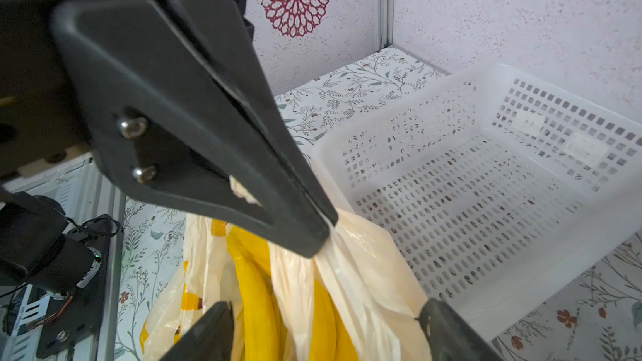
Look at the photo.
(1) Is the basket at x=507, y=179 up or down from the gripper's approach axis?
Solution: down
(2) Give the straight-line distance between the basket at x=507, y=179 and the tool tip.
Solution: ~40.2 cm
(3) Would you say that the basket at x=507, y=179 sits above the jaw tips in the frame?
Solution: yes
